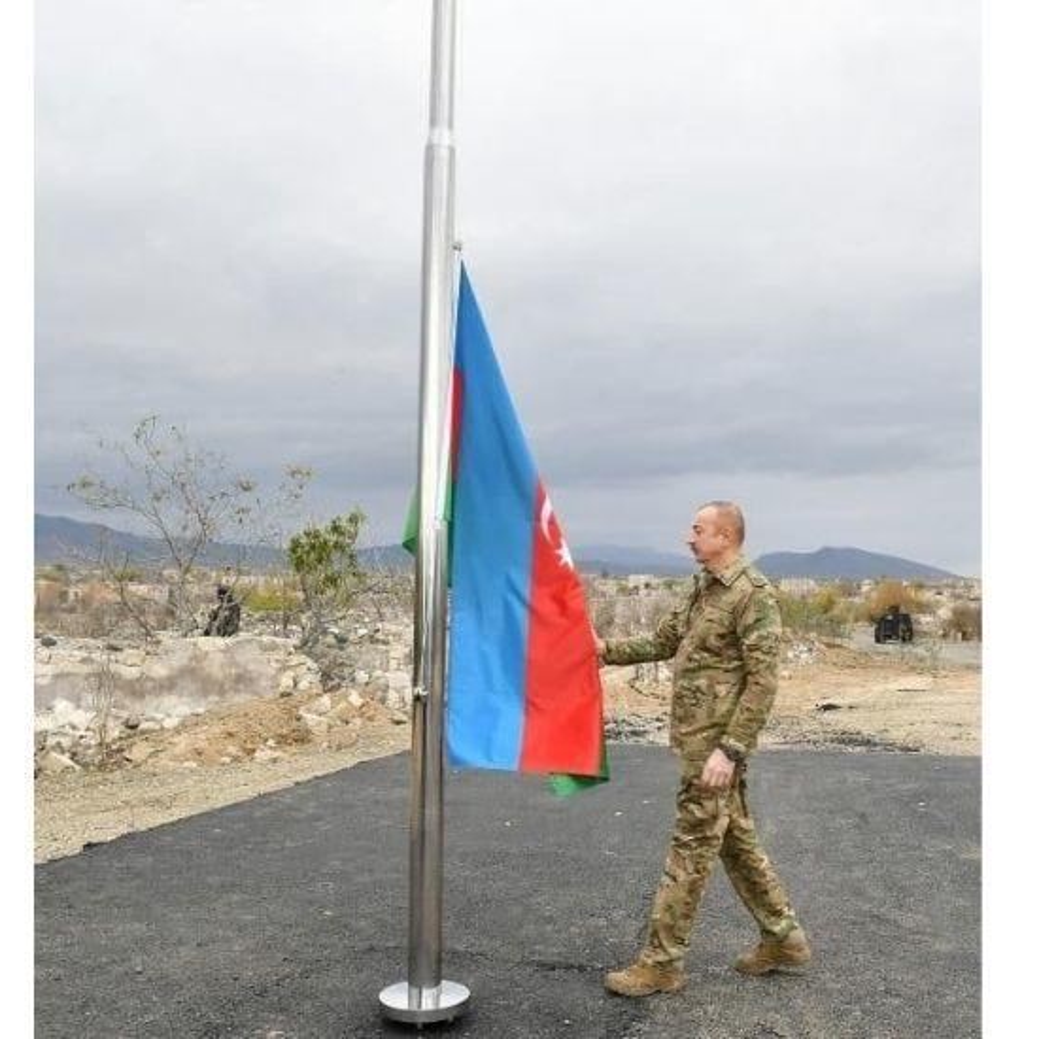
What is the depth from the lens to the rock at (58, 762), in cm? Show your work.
Edge pixels: (35, 771), (80, 766)
True size across the line of sight: about 36.5 cm
Apparent size = sqrt((80 - 35)^2 + (771 - 766)^2) = 45 px
Focal length: about 1290 px
Distance from the camera = focal length * true size / apparent size = 1290 * 36.5 / 45 = 1046.3 cm
